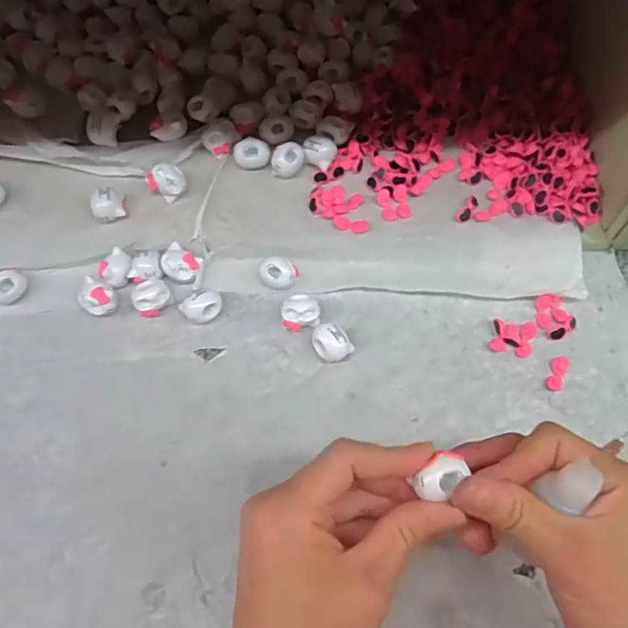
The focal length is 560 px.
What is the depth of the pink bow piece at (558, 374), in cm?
36.2
